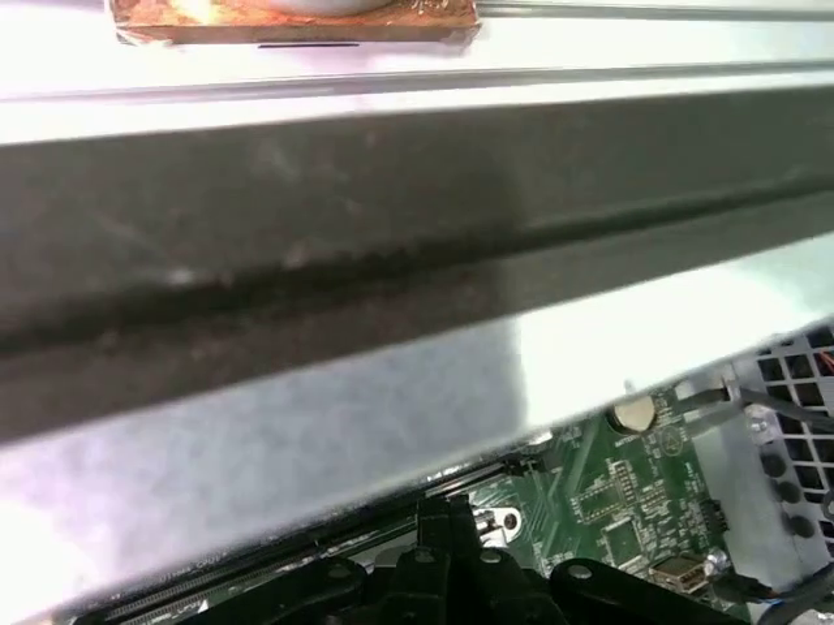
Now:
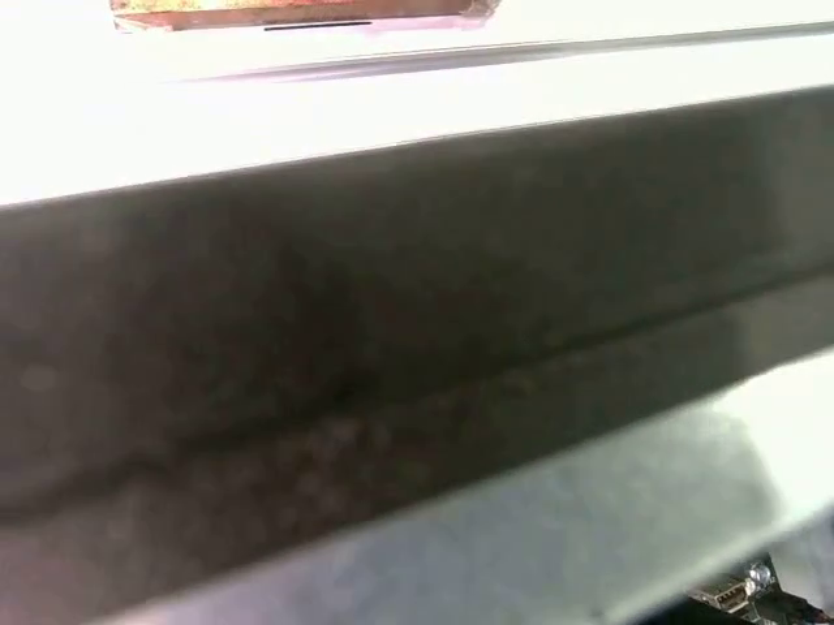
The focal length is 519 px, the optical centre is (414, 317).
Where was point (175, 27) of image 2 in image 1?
[175, 41]
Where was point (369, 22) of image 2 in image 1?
[356, 44]
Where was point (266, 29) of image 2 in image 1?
[260, 46]
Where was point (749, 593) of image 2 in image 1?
[708, 573]
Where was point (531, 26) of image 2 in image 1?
[504, 55]
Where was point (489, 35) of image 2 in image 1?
[466, 61]
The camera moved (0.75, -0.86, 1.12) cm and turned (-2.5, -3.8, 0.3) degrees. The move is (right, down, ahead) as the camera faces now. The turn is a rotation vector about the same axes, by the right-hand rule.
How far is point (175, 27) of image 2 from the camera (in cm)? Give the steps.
In image 1: (175, 41)
Lens distortion: small
With the camera's turn undone = (175, 41) rotated by (2.5, 3.8, -0.3) degrees = (209, 21)
Shift in x = 209 - 175 = 34 px
Pixels from centre = 209 - 414 = -205 px
Depth = (focal length × move right - pixels from centre × move ahead) / shift = (519 × 0.75 - (-205) × 1.12) / 34 = (389.25 - (-229.6)) / 34 = 618.85 / 34 = 18.2 cm
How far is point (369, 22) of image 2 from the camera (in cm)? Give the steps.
In image 1: (356, 44)
Lens distortion: small
With the camera's turn undone = (356, 44) rotated by (2.5, 3.8, -0.3) degrees = (388, 16)
Shift in x = 388 - 369 = 19 px
Pixels from centre = 388 - 414 = -26 px
Depth = (focal length × move right - pixels from centre × move ahead) / shift = (519 × 0.75 - (-26) × 1.12) / 19 = (389.25 - (-29.12)) / 19 = 418.37 / 19 = 22.0 cm
